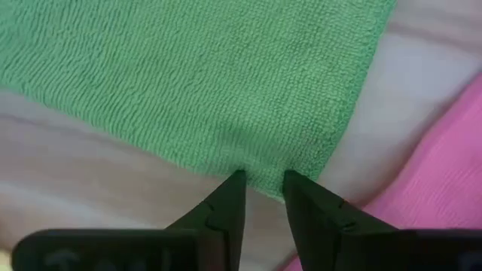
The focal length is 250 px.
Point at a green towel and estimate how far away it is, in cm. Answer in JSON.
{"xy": [218, 81], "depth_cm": 10.8}
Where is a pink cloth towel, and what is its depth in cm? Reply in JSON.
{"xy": [431, 199], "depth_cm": 10.2}
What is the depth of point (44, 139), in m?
0.118
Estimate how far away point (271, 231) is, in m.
0.113
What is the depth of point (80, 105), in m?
0.112
